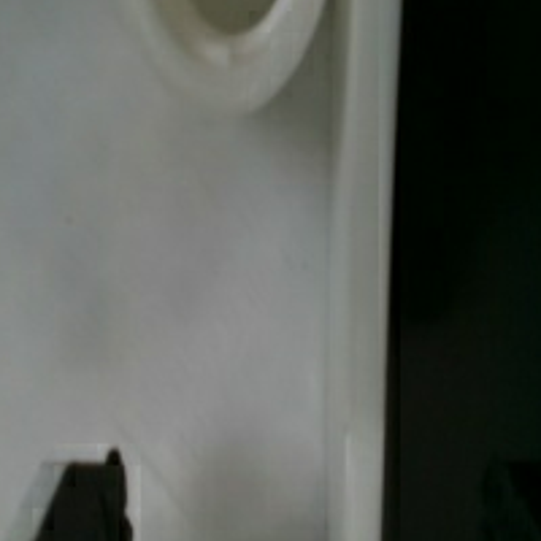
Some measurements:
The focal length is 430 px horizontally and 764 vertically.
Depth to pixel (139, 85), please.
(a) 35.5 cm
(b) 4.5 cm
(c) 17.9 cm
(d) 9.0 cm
d
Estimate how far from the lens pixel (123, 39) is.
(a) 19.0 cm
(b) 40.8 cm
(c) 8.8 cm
c
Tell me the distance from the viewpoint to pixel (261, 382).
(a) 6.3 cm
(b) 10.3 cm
b
